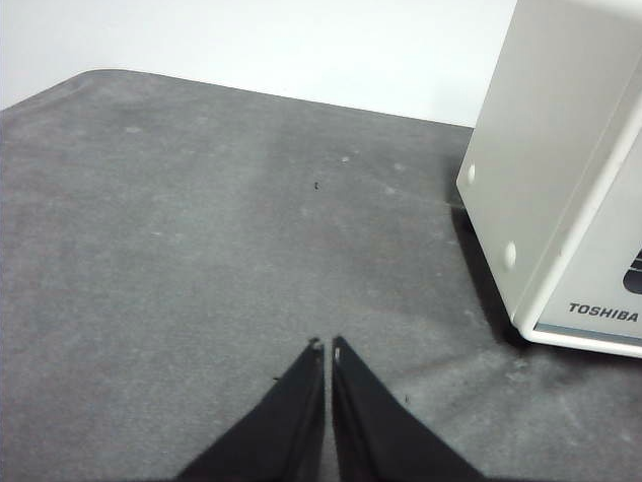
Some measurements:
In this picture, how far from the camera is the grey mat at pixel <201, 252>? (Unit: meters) 0.346 m or so.
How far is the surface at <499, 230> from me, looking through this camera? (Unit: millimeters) 321 mm.
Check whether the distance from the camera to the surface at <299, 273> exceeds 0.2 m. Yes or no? yes
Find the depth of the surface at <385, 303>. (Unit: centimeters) 32.4 cm.
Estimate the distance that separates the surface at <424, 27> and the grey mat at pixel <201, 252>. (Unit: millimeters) ~474 mm
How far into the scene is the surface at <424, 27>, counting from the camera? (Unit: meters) Approximately 0.631 m.
